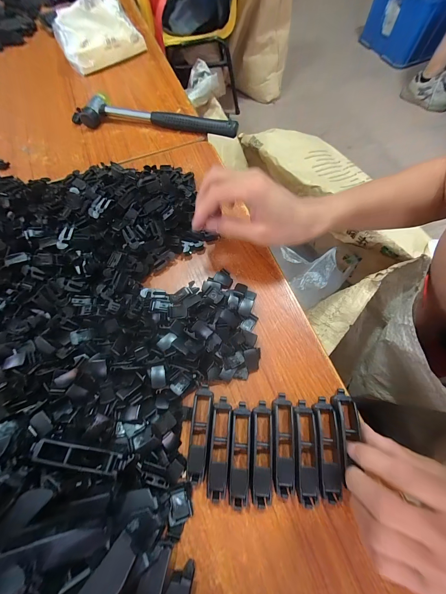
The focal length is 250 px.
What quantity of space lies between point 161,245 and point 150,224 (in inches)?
1.03

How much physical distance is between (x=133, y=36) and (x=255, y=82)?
1.133m

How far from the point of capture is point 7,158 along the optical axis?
379 mm

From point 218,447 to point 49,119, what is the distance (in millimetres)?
539

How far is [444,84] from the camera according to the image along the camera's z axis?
4.305 ft

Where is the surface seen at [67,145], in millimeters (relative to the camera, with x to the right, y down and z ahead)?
(-236, -229, 385)

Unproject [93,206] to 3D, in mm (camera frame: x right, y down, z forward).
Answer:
(-145, -101, 282)

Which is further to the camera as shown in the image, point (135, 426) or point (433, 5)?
point (433, 5)

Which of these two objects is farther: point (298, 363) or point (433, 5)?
point (433, 5)

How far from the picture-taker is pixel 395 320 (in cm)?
30.9

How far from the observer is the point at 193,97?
2.199 feet

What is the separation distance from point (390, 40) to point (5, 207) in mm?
2185

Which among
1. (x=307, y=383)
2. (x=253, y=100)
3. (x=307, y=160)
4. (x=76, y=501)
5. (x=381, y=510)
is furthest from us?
(x=253, y=100)

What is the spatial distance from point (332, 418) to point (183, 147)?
392 millimetres

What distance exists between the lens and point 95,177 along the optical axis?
0.338 m

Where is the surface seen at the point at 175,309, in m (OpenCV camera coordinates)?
(-0.049, 0.014, 0.258)

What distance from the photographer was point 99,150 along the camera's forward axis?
37.9 centimetres

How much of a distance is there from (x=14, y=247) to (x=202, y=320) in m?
0.207

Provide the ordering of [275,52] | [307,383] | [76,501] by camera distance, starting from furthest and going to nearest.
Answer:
1. [275,52]
2. [307,383]
3. [76,501]

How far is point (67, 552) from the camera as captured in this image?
15.7 centimetres

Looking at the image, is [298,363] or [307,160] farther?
[307,160]

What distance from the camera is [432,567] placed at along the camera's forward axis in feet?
0.452

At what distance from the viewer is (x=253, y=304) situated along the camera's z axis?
27.2 centimetres
